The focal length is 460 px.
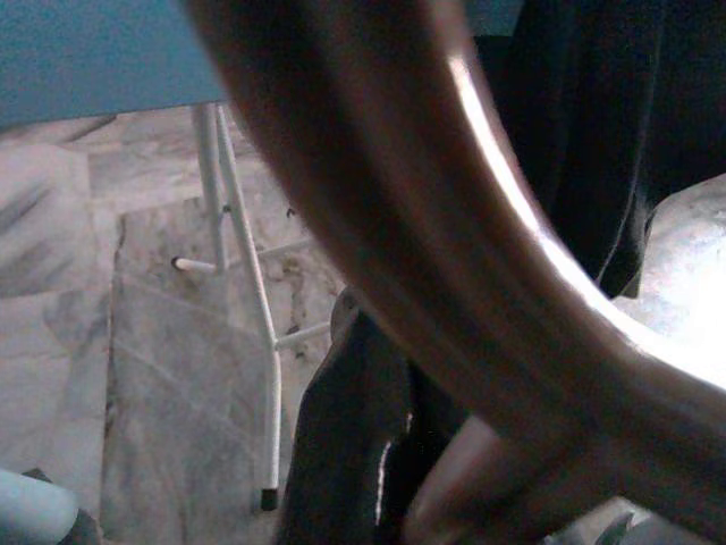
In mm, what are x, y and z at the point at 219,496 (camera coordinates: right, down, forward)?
(-239, 362, 736)

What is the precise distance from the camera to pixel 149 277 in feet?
3.407

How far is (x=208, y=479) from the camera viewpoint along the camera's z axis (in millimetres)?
754

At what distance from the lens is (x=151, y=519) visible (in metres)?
0.709

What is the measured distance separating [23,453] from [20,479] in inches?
8.36

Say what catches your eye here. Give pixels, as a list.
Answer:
- hanger [454, 250]

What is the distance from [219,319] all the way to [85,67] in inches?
34.90

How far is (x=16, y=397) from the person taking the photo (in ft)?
2.732

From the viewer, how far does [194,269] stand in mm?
1040

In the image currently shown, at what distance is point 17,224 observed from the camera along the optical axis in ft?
3.747

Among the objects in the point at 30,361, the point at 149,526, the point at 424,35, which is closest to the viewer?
the point at 424,35

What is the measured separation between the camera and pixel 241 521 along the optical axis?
71.2cm

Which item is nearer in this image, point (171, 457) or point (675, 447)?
point (675, 447)

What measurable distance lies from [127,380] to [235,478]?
0.291m

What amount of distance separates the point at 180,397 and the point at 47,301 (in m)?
0.406

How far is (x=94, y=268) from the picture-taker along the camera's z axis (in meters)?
1.050

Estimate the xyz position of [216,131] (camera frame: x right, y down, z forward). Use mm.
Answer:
(-215, -199, 650)

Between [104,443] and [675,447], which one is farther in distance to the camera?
[104,443]
